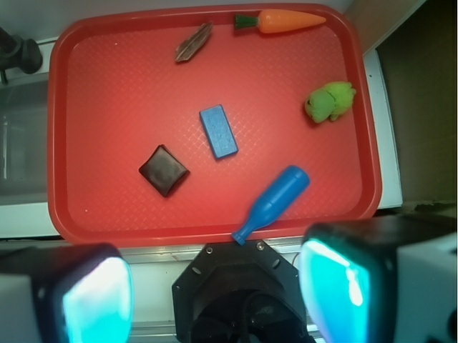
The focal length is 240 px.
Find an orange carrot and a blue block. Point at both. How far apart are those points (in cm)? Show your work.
Orange carrot: at (286, 21), depth ≈ 32.5 cm
Blue block: at (218, 131), depth ≈ 32.2 cm
Gap in the image plane ≈ 18.8 cm
Depth gap = 32.5 - 32.2 = 0.3 cm
Straight-line distance = sqrt(gap in the image plane^2 + depth gap^2) = sqrt(18.8^2 + 0.3^2) = 18.8 cm
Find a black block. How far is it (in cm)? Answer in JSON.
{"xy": [164, 170], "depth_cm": 31.2}
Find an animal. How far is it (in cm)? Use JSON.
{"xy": [329, 101], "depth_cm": 31.2}
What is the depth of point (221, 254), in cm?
29.2
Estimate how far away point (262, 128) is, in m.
0.33
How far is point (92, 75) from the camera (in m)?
0.34
